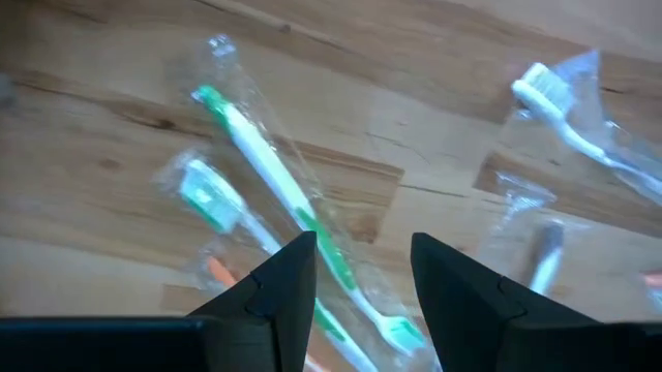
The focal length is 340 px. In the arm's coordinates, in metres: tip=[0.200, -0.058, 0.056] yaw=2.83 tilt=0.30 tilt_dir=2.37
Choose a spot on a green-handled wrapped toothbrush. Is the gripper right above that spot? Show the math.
Green-handled wrapped toothbrush: at (295, 207)
Where the gripper would land: (328, 185)
Gap right in the picture ≈ -0.015 m
Gap up in the picture ≈ -0.009 m
Picture right, in the arm's axes = (cos(yaw), sin(yaw)) = (cos(2.83), sin(2.83)) = (-0.952, 0.307)
Picture up, in the arm's axes = (-sin(yaw), cos(yaw)) = (-0.307, -0.952)
Move = gap right × picture right + gap up × picture up = -0.015 × (-0.952, 0.307) + (-0.009) × (-0.307, -0.952) = (0.017, 0.004) m
Goal = tip + move = (0.200, -0.058) + (0.017, 0.004) = (0.217, -0.054) m
Distance to move = √(0.017² + 0.004²) = 0.017 m
Lined up (within 0.02 m)? 0.017 < 0.02, so yes
